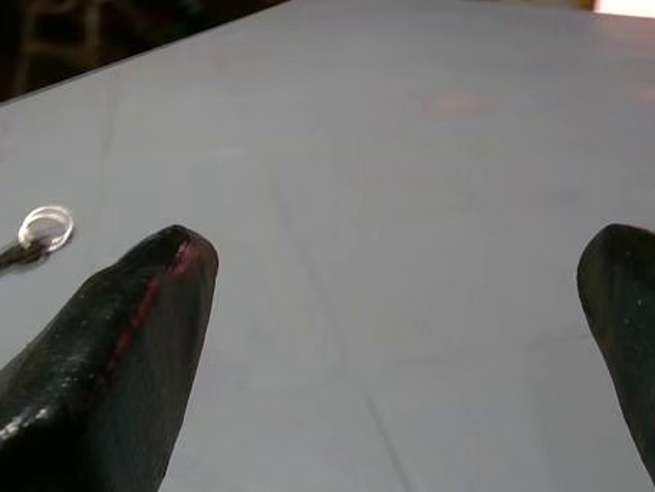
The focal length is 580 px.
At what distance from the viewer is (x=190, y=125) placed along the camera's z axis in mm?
458

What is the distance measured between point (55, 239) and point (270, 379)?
16.9 cm

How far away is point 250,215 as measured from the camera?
339 millimetres

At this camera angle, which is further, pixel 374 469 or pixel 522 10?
pixel 522 10

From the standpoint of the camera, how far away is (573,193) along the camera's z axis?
0.339 meters

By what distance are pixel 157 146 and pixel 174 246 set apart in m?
0.362

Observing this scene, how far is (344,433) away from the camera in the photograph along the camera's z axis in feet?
0.690

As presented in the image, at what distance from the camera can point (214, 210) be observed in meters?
0.346

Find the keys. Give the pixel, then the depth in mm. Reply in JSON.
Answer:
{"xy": [17, 243], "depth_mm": 327}

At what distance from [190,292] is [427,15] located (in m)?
0.855

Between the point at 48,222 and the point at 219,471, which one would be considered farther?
the point at 48,222

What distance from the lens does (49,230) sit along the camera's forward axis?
33.6 centimetres

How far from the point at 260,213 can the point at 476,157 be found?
0.152 m

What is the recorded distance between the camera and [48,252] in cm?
31.7

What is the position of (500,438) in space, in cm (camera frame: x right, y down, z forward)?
(6.0, 6.7, 20.3)

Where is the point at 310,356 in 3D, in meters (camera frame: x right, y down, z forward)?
(-0.007, 0.045, 0.243)

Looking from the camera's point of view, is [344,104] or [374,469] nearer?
[374,469]

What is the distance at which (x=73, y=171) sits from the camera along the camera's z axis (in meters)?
0.401
